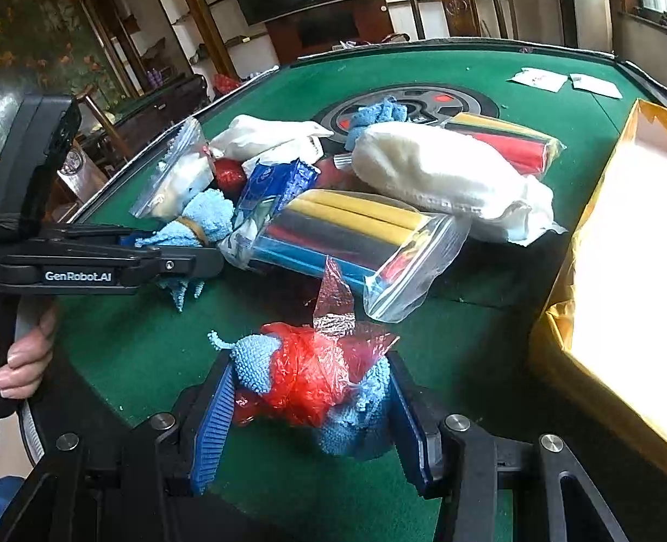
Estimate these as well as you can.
[request] Need depth of the point at (150, 62) from the camera.
[reply] 264.7 cm
[request] What's the distance from my viewpoint to the point at (155, 324)?
[reply] 20.8 cm
[request] Depth to the point at (213, 268), please.
[reply] 19.8 cm
[request] How far is it from the point at (536, 116) over to the point at (150, 62)?
[reply] 378.5 cm
